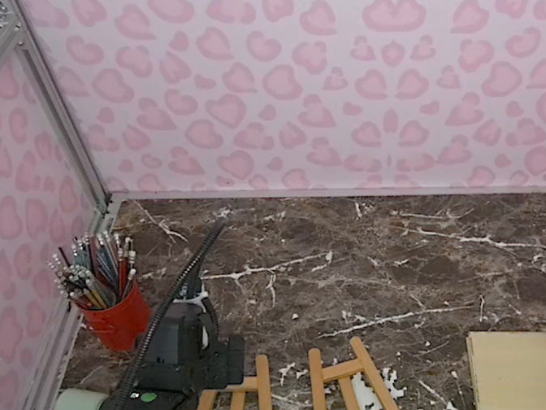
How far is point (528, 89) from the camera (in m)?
1.095
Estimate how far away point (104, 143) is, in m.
1.179
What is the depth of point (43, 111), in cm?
107.1
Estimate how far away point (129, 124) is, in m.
1.148
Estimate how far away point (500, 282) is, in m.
1.095
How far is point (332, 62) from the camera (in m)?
1.052
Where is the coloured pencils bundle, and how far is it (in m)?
(97, 270), 0.971 m
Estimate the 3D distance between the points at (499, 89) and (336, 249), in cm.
41.6
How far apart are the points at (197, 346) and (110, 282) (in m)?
0.374
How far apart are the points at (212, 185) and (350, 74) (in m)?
0.393
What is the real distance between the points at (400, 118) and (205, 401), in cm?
61.1
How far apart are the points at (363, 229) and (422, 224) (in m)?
0.116
